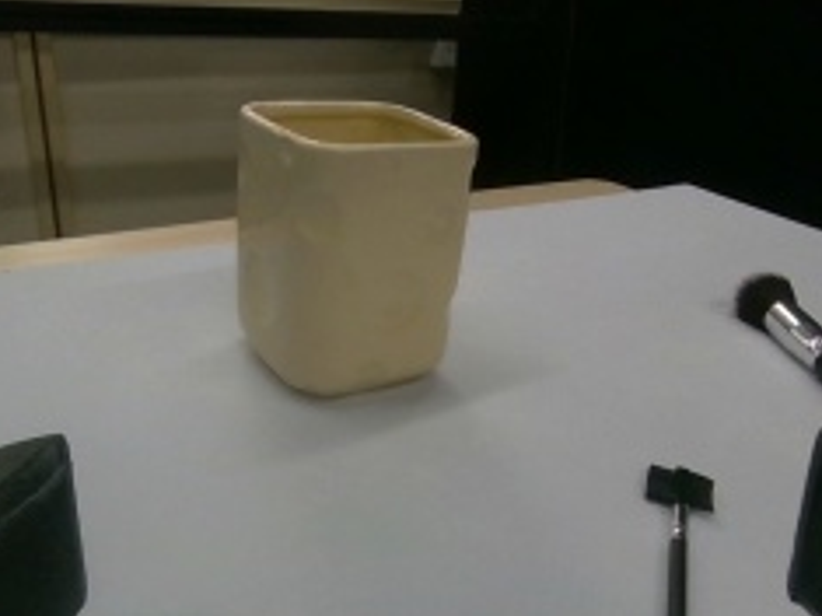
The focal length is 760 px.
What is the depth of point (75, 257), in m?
0.500
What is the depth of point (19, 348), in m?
0.349
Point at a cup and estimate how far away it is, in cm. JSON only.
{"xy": [351, 176], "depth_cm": 27.5}
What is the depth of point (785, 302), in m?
0.426
